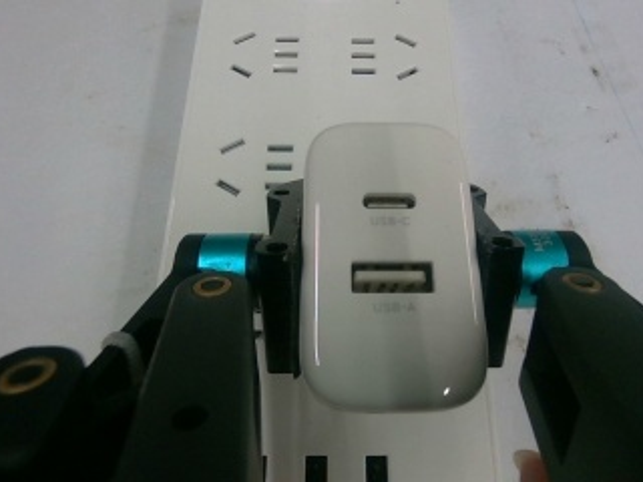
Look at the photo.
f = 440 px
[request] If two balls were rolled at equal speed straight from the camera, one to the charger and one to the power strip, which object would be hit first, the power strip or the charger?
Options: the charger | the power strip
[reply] the charger
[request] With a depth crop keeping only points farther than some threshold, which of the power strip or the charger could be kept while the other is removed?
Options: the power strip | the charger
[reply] the power strip
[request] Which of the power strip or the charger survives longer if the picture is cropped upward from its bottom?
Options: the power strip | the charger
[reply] the power strip
